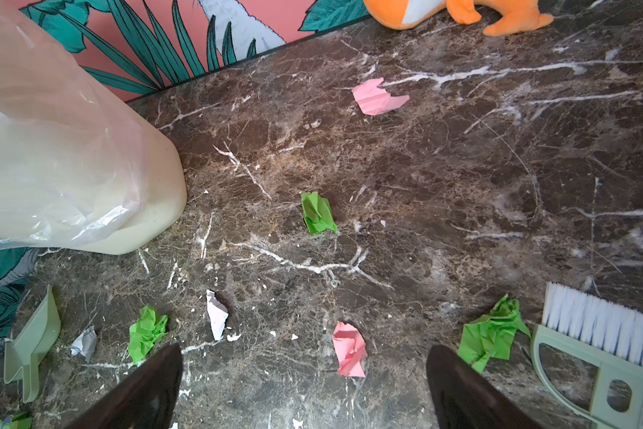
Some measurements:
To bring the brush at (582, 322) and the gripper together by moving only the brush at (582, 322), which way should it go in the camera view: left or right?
Left.
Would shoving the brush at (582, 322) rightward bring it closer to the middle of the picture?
No.
